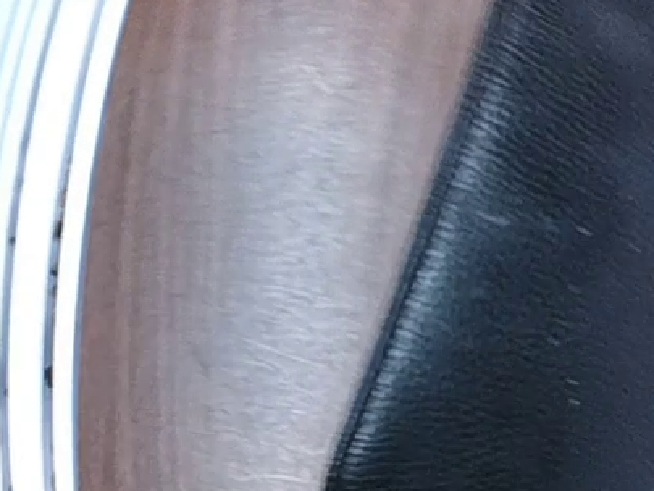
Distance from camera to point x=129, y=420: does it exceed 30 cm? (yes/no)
no
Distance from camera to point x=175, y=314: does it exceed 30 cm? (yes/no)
no
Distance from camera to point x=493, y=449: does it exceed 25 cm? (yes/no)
no
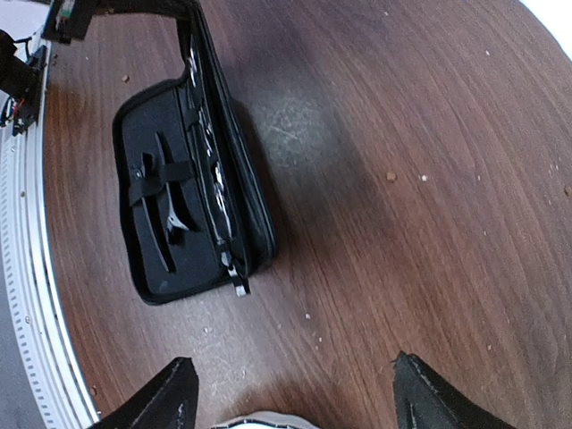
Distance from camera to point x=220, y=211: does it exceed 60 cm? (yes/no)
no
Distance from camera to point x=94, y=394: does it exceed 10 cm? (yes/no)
yes
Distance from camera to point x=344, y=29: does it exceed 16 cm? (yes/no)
yes
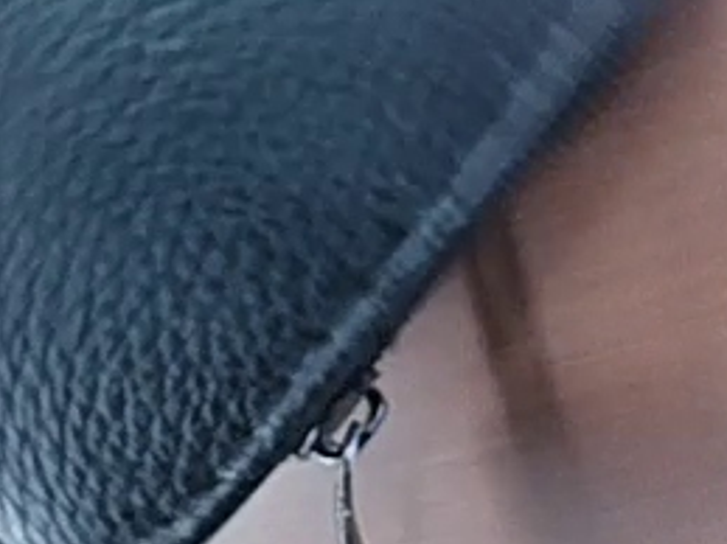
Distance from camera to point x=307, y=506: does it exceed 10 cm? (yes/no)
yes
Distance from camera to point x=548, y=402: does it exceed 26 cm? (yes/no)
no
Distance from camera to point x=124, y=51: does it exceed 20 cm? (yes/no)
no
